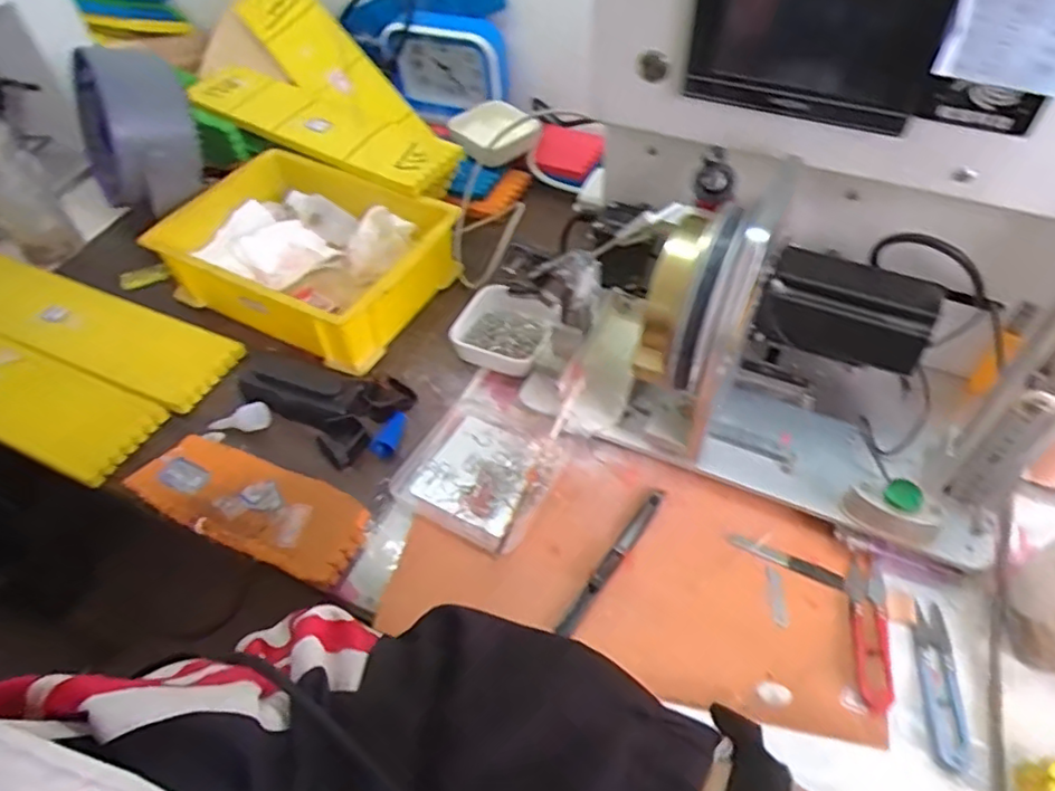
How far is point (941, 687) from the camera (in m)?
0.42
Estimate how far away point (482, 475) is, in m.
0.52
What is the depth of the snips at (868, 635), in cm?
44.1
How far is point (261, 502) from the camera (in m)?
0.51
